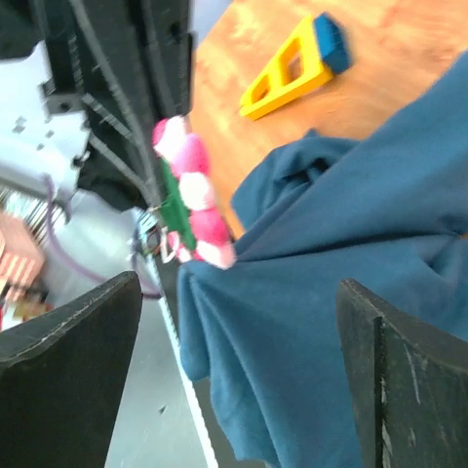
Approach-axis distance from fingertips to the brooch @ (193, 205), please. 0.9 in
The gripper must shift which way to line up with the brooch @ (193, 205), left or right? left
